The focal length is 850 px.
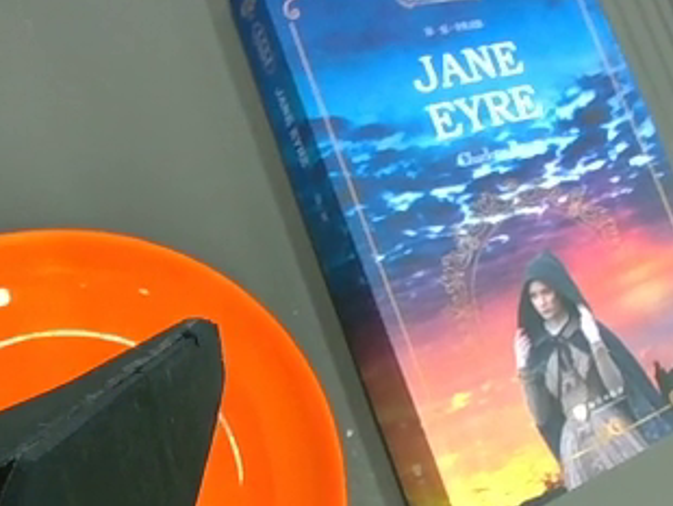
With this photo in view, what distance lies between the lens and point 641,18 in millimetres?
401

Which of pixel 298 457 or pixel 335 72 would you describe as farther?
pixel 335 72

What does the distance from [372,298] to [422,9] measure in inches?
4.55

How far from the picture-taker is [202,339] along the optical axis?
145 millimetres

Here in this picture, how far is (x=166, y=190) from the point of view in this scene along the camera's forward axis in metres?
0.294

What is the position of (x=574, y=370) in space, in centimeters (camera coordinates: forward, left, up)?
(30.5, -8.7, -4.3)

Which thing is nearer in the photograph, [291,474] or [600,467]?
[291,474]

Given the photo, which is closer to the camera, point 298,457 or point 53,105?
point 298,457

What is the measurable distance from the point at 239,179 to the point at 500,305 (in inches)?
4.03

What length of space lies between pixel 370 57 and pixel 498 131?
0.056 metres

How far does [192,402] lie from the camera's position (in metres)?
0.140

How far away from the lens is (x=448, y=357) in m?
0.288

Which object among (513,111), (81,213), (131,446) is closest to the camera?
(131,446)

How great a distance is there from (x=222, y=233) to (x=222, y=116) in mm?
43

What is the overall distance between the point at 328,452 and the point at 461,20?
0.564 feet

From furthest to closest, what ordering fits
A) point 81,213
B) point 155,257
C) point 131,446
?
point 81,213 > point 155,257 > point 131,446

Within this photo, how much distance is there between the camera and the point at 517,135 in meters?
0.322

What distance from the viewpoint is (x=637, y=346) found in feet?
1.042

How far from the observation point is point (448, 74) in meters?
0.317

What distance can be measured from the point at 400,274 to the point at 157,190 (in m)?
0.086

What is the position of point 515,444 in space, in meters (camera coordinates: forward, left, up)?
(0.289, -0.062, -0.066)

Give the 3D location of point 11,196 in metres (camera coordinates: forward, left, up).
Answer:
(0.276, 0.099, 0.018)

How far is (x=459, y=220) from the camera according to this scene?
304mm
